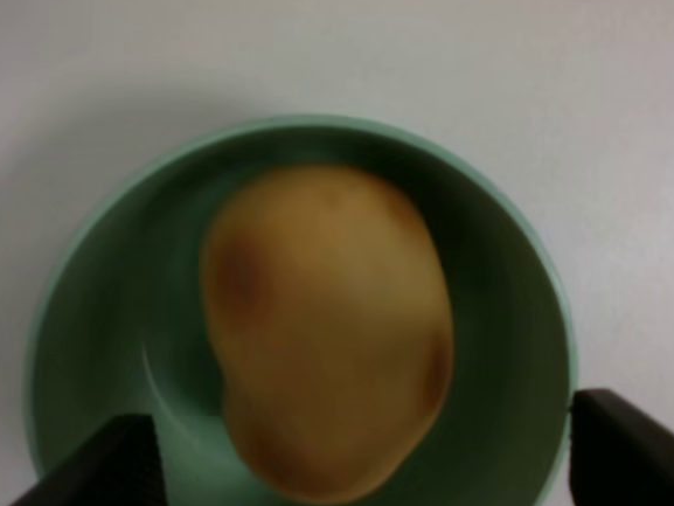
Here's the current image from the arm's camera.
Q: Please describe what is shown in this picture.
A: The picture shows a lumpy yellow-brown object resting in a green bowl on a pale surface, with dark gripper tips visible at the lower left and right edges.
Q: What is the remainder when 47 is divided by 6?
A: The remainder is 5.
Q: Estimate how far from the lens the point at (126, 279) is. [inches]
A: 7.3
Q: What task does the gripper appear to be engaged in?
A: The gripper appears to be positioned over a bowl, either to pick up the item in it or having just placed it there.
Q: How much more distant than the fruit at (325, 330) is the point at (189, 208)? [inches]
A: 1.5
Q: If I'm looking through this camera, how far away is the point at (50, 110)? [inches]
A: 7.5
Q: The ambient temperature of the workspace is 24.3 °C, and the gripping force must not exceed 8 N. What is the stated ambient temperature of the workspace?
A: 24.3 °C
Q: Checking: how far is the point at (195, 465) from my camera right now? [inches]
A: 7.8
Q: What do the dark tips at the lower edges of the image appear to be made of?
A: Possibly black rubber or plastic
